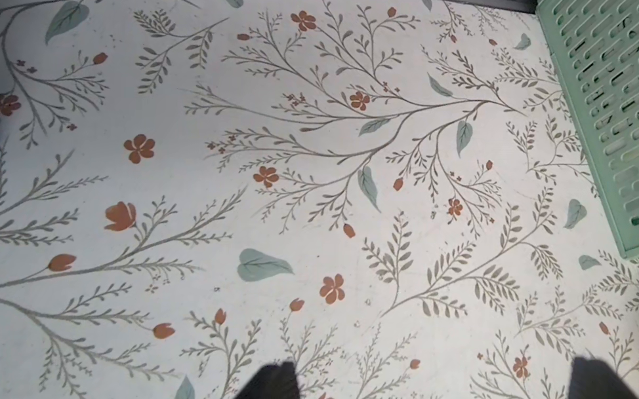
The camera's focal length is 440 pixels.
Operator: Please report the distance between the lens and the mint-green slotted plastic book organiser at (x=638, y=12). Give it in centimeters.
Robot: Roughly 29.0 cm from the viewpoint.
Operator: How much extra depth does point (x=539, y=177) have over point (x=34, y=157)? Give it in centimeters.
Robot: About 6.1 cm.
Operator: depth from camera for point (x=110, y=26)
Give it in centimeters.
Robot: Roughly 31.3 cm.
Operator: Need depth of point (x=37, y=171) from the camera. Give it in centimeters.
Robot: About 28.2 cm from the camera.
Operator: Relative to the camera, is point (x=376, y=307) nearer than point (x=446, y=137)? (yes/no)
Robot: Yes.
